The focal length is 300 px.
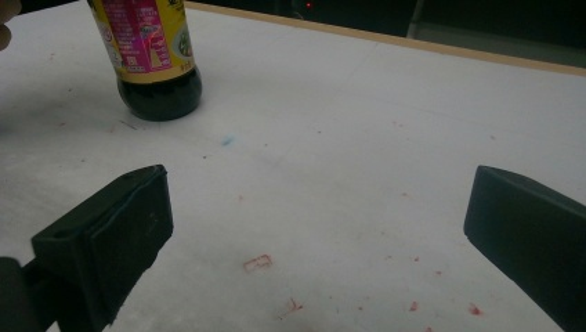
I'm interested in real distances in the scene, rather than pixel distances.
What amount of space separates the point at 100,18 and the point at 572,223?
0.26m

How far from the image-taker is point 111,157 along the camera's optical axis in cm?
21.5

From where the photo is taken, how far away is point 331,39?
0.41 m

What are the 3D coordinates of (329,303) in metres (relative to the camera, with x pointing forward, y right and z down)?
(0.139, 0.017, 0.064)

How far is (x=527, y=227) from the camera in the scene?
7.1 centimetres

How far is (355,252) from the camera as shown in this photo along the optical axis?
0.16 meters

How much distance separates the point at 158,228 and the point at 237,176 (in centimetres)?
12.5

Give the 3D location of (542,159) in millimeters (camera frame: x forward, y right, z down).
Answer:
(225, 189, -4)

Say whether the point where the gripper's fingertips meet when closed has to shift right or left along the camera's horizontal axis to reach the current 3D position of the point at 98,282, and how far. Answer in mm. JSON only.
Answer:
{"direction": "left", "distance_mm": 46}

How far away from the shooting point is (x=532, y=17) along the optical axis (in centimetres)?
122.3

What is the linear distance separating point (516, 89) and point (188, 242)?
0.35m

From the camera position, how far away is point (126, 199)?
0.07 metres

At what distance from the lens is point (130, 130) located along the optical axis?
9.42 inches

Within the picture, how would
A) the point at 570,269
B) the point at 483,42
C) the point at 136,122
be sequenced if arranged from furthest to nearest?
the point at 483,42 → the point at 136,122 → the point at 570,269

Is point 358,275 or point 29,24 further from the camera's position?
point 29,24

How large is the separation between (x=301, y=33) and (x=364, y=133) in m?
0.24

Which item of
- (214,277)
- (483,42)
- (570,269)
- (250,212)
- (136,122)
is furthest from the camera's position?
(483,42)

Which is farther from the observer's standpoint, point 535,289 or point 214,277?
point 214,277

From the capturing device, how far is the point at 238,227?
0.560 feet

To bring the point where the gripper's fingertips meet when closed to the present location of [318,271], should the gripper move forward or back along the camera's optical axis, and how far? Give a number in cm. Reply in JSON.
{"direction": "forward", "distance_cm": 3.9}

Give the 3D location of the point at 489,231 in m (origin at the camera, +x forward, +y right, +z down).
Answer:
(0.080, 0.053, 0.018)

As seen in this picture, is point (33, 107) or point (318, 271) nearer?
point (318, 271)

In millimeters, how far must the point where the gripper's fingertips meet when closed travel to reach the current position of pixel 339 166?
103

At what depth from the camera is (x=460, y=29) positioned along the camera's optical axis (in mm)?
1410

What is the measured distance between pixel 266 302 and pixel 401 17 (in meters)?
1.68

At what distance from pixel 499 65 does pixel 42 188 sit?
0.47 m

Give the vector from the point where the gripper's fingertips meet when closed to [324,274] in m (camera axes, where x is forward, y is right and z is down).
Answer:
(0.038, 0.007, 0.048)
